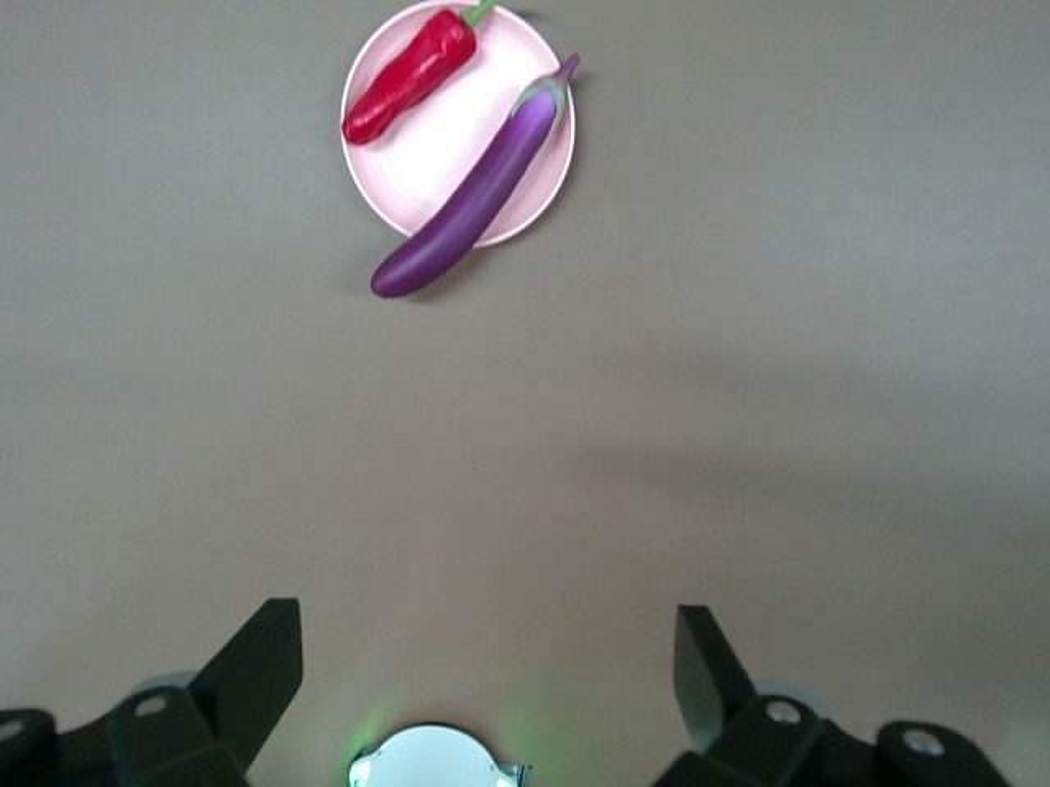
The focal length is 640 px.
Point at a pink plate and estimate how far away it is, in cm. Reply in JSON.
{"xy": [406, 172], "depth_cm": 56.0}
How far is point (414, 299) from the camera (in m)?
0.591
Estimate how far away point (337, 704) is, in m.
0.693
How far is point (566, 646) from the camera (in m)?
0.674
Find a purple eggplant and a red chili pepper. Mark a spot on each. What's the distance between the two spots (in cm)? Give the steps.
Purple eggplant: at (443, 241), depth ≈ 51.8 cm
Red chili pepper: at (447, 41), depth ≈ 50.3 cm
Difference across the image ≈ 15.7 cm
Depth difference = 51.8 - 50.3 = 1.5 cm
Distance = √(difference across the image² + depth difference²) = √(15.7² + 1.5²) = 15.8 cm
